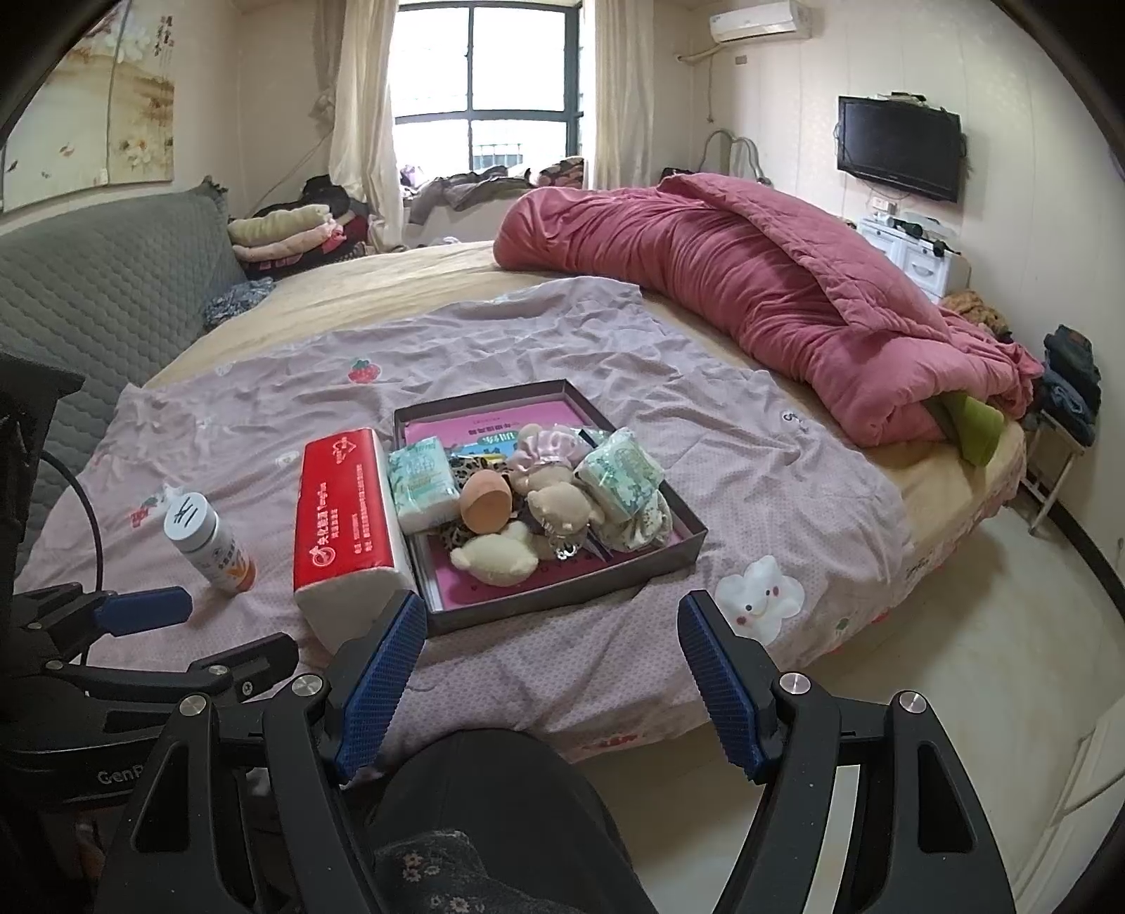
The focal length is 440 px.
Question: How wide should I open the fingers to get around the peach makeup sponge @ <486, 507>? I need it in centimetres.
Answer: 4.1 centimetres

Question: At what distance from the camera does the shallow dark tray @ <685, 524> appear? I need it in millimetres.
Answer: 366 millimetres

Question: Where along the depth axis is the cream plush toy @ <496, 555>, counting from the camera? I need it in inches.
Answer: 12.0 inches

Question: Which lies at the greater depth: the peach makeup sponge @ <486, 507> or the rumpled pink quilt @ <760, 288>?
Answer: the rumpled pink quilt

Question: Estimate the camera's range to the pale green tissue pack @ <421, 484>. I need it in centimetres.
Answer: 33.1 centimetres

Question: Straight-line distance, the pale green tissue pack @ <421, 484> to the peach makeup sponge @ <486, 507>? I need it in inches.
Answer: 2.3 inches

